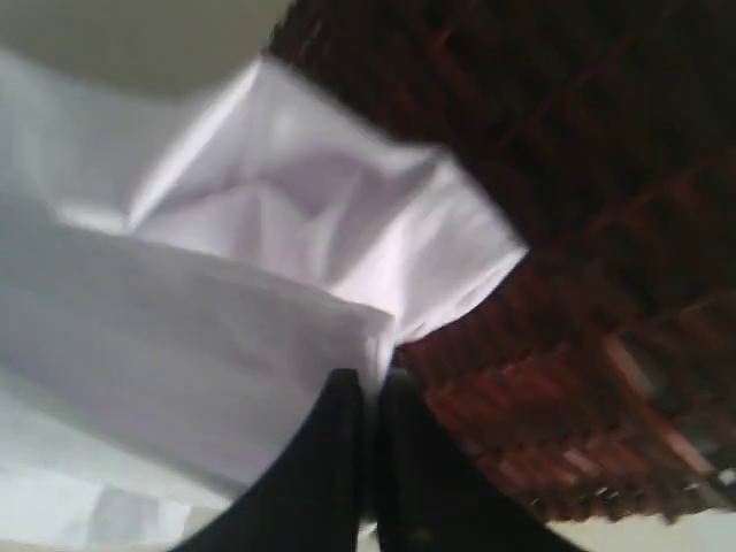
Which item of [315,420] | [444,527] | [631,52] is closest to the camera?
[444,527]

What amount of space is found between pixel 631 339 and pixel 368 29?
167mm

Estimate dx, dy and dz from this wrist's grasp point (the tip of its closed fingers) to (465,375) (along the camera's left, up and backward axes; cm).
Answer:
(-5.0, -2.8, -16.2)

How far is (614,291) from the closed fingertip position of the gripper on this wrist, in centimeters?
13.6

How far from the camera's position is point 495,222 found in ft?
0.786

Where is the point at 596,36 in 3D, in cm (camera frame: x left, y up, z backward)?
(-7.7, 7.3, -19.2)

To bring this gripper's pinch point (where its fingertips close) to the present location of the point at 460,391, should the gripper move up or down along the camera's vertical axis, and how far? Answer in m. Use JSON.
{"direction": "down", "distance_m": 0.038}

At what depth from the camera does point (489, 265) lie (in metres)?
0.247

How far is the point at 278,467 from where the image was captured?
0.261 feet

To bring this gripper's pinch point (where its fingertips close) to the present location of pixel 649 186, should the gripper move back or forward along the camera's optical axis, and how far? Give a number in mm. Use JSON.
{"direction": "forward", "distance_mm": 75}

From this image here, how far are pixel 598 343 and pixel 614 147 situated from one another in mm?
79

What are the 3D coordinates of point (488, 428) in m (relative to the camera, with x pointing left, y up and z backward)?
(-0.062, -0.088, -0.288)

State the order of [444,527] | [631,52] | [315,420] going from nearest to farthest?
[444,527] < [315,420] < [631,52]

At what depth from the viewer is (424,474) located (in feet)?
0.256

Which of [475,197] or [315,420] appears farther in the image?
[475,197]

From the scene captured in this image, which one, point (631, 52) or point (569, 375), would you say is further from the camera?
point (569, 375)

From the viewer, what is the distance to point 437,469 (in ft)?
0.260

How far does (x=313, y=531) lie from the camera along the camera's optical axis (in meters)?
0.064

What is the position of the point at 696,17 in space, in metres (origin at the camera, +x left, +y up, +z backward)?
(-0.099, 0.071, -0.171)

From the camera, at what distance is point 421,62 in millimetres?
236

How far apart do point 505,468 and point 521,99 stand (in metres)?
0.186

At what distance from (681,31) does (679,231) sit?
6.4 cm

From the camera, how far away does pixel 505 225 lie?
0.776 ft

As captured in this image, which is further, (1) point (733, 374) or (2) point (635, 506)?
(2) point (635, 506)

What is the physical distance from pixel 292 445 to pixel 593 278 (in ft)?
0.548

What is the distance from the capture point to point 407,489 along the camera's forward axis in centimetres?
7.4
